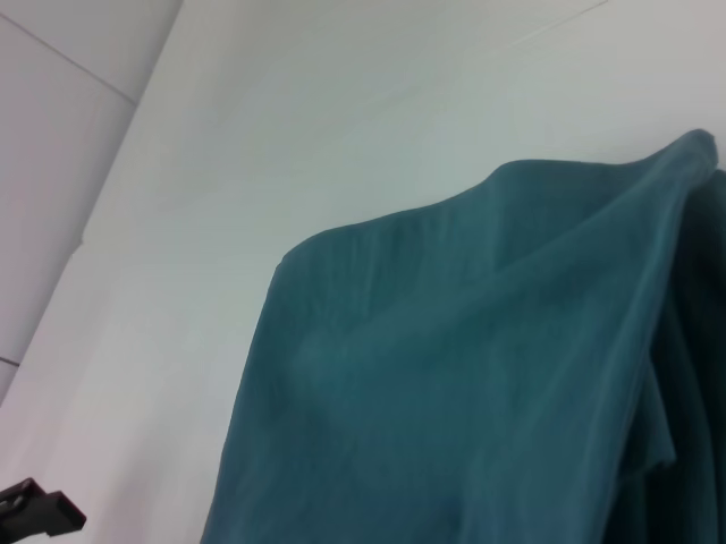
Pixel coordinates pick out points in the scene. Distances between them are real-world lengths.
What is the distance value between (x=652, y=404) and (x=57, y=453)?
536 mm

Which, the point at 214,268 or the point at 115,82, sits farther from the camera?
the point at 115,82

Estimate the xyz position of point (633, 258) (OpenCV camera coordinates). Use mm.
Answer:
(98, -6, 256)

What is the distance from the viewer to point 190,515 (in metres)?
0.41

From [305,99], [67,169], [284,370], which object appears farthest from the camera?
[67,169]

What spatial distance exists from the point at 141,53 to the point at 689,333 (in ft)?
3.02

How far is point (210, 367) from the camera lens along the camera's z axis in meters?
0.47

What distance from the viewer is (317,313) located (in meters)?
0.39

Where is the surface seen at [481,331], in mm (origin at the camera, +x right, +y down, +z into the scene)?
(48, 24, 294)

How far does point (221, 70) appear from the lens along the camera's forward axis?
754mm

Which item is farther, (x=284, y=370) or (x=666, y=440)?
(x=284, y=370)

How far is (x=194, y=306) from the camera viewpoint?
53.7 cm

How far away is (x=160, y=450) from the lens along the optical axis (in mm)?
473

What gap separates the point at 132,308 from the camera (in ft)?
2.07

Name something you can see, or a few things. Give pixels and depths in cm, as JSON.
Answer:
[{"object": "shirt", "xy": [477, 387], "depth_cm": 28.6}]

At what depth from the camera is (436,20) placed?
467 mm

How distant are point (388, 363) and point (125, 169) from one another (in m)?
0.64

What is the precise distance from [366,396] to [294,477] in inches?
2.26
